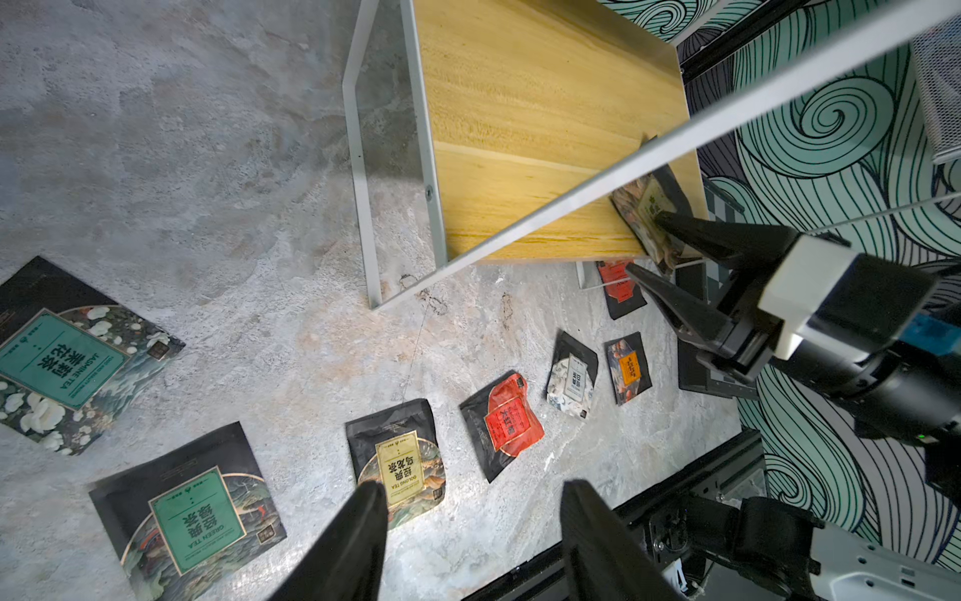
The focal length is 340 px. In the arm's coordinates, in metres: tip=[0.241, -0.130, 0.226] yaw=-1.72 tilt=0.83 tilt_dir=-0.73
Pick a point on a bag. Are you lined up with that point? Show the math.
Bag: at (392, 439)
Spot straight below the gripper: (339, 420)
Error right in the picture ≈ 0.045 m
Error up in the picture ≈ -0.017 m
Picture right, in the arm's axes = (cos(yaw), sin(yaw)) = (cos(-1.72), sin(-1.72)) = (-0.149, -0.989)
Picture up, in the arm's axes = (-sin(yaw), cos(yaw)) = (0.989, -0.149)
Move = error right · picture right + error up · picture up = 0.045 · (-0.149, -0.989) + (-0.017) · (0.989, -0.149) = (-0.024, -0.042) m
New position = tip + move = (0.241, -0.130) + (-0.024, -0.042) = (0.217, -0.172) m
Length of the move = √((-0.024)² + (-0.042)²) = 0.048 m
Lined up (within 0.02 m)? 0.048 ≥ 0.02, so no
